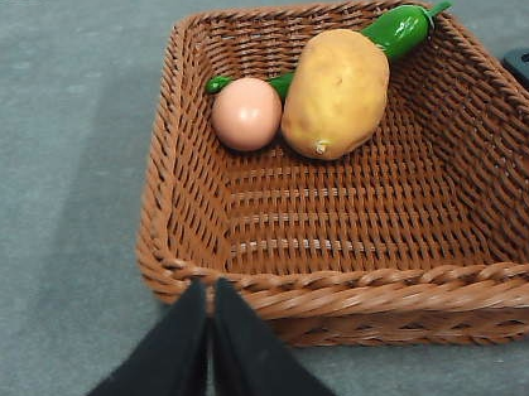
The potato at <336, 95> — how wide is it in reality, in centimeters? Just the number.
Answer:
5.3
